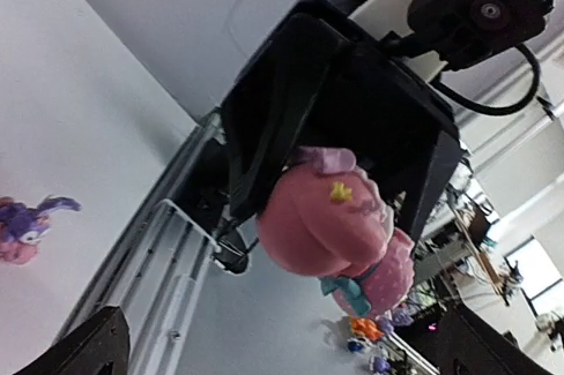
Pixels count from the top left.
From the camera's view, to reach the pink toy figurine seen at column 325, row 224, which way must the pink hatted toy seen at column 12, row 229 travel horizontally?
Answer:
Right
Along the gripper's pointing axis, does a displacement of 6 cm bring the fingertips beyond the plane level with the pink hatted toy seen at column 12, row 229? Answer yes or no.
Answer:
No
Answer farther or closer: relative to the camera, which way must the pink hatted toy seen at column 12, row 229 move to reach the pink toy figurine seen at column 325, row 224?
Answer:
Closer
